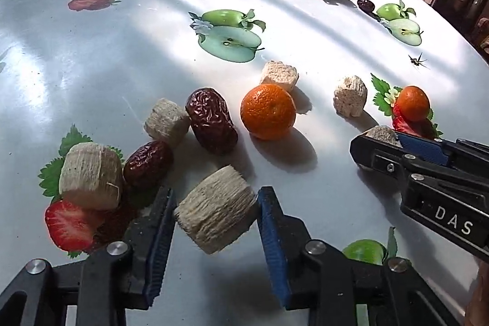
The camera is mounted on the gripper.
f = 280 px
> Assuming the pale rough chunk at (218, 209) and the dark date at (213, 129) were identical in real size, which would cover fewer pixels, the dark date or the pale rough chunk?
the dark date
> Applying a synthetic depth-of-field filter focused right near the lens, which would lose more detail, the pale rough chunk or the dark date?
the dark date
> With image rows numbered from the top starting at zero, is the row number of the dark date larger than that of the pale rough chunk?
no
